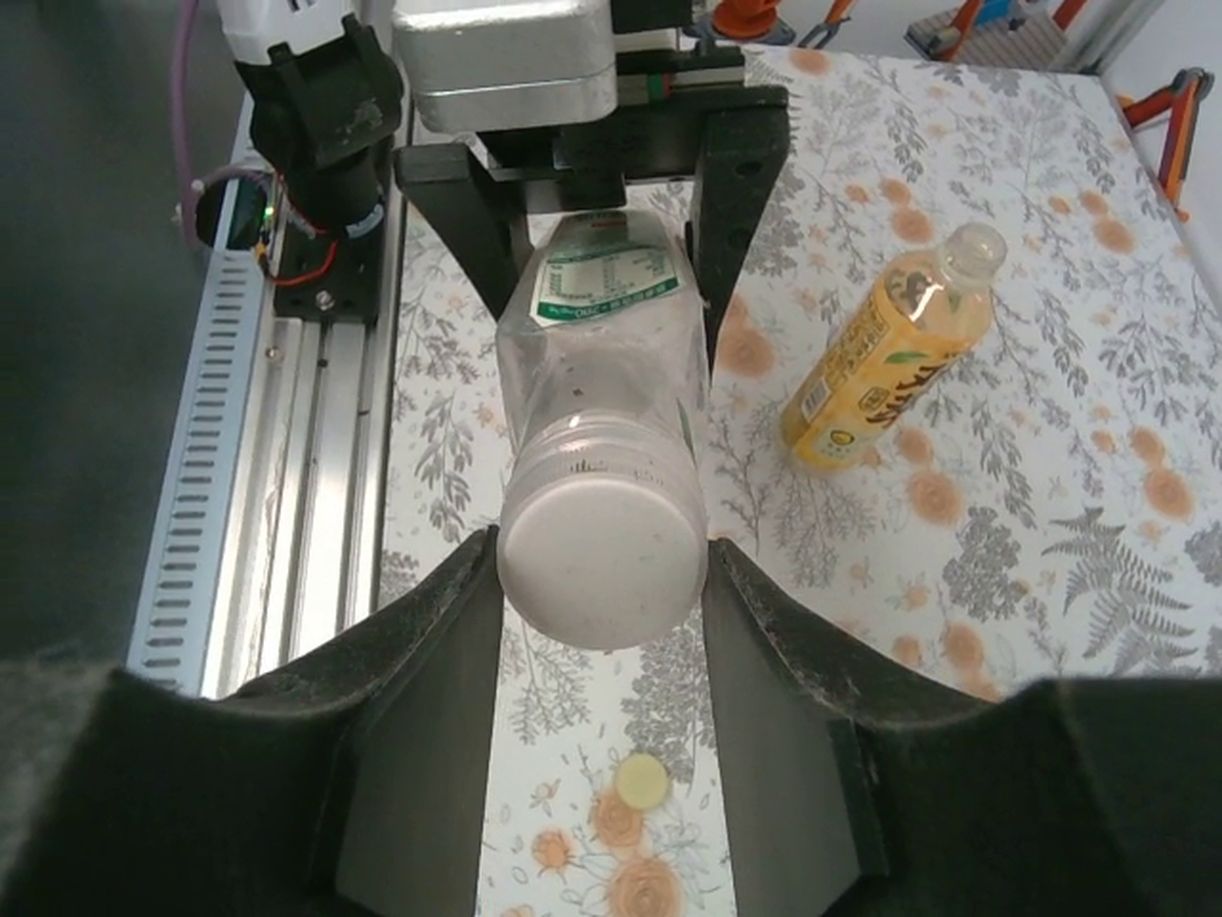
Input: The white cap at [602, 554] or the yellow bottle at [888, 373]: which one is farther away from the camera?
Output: yellow bottle
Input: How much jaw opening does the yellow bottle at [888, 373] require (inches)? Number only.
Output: 2.1
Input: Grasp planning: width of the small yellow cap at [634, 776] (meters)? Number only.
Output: 0.030
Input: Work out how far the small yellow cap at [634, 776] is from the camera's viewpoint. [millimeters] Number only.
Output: 424
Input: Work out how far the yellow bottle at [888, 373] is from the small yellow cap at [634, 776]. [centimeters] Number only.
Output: 26.6
